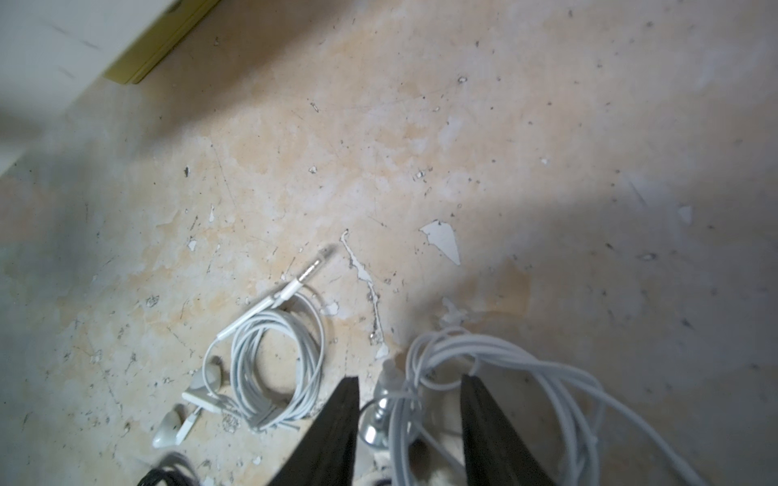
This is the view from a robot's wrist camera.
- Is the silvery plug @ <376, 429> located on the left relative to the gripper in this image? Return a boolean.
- True
